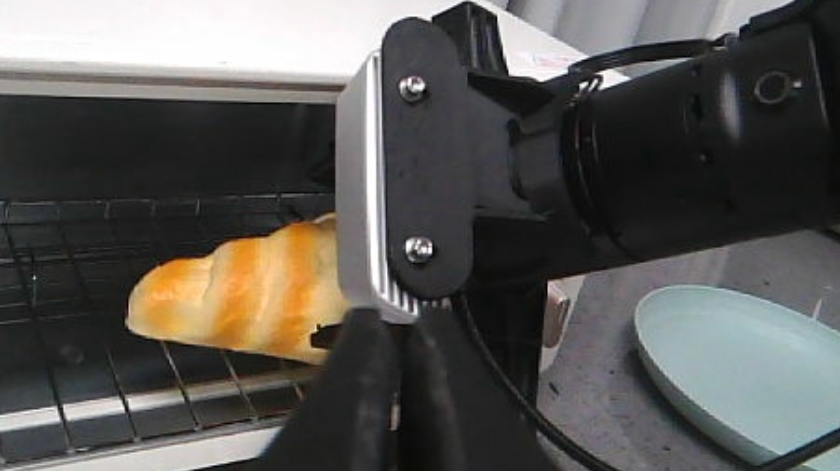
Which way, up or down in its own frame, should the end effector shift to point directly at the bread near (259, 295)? down
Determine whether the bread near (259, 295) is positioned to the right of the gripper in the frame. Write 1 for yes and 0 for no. 0
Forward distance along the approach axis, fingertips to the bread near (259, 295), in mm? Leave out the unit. 230
